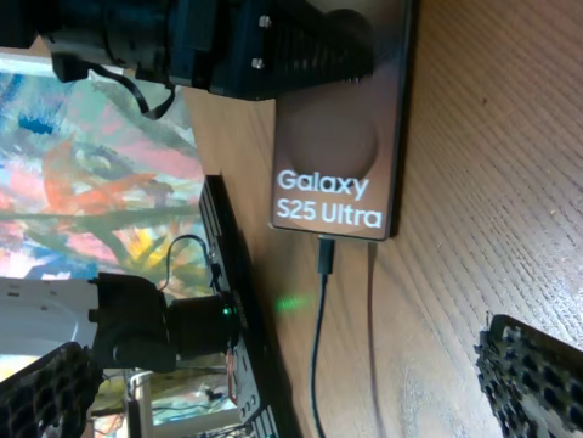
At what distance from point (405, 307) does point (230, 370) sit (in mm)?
254

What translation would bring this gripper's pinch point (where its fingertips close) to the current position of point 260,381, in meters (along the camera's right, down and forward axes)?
(-0.025, 0.119, 0.276)

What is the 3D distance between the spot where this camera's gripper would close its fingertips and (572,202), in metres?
0.13

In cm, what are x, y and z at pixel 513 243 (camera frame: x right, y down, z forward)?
(9.4, 1.1, 17.1)

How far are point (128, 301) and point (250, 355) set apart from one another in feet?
0.42

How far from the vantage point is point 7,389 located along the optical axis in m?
0.07

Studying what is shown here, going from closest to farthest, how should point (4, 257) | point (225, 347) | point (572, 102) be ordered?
point (572, 102) → point (225, 347) → point (4, 257)

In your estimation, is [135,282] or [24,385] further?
[135,282]

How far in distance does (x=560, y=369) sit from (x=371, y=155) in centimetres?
17.0

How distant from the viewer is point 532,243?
164 millimetres

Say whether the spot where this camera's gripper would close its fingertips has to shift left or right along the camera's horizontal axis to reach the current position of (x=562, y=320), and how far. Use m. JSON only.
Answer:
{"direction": "right", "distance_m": 0.108}

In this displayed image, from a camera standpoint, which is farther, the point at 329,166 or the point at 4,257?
the point at 4,257

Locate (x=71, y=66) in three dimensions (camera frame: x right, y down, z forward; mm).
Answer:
(-146, -101, 252)

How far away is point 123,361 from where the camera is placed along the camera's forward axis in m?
0.34

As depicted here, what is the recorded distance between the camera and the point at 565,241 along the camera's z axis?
153 millimetres

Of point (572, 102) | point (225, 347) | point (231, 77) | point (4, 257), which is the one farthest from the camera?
point (4, 257)

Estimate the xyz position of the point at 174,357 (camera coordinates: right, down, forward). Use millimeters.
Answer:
(-113, 133, 375)

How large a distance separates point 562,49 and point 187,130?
0.85m

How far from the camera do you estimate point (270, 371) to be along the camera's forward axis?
0.38m

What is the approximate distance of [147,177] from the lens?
0.98 m

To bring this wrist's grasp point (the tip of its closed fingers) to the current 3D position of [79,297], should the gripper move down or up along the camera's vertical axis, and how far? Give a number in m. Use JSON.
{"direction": "down", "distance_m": 0.034}

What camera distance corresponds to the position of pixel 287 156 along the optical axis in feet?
0.81

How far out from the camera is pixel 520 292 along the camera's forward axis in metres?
0.17

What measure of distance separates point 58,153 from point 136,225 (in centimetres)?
32.2

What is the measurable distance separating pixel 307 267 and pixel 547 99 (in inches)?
8.33

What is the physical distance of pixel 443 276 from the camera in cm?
20.5

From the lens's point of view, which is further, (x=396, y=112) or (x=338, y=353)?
(x=338, y=353)
